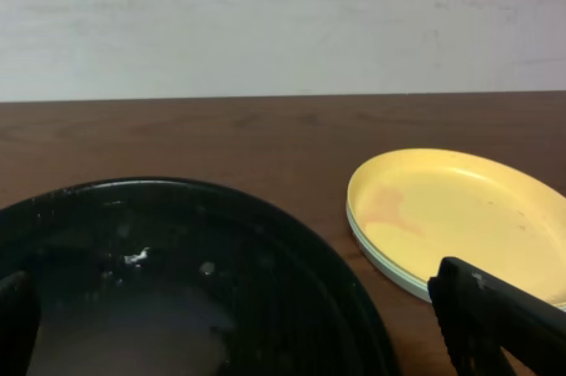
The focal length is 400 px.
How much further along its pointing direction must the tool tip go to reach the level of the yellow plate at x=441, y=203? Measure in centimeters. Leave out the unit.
24.2
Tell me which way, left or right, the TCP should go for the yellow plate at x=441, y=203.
right
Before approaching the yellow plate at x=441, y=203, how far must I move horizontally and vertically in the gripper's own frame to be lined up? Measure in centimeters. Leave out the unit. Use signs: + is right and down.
[19.6, 12.3]
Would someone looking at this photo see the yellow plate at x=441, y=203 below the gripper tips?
no
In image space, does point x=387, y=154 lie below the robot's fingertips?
no
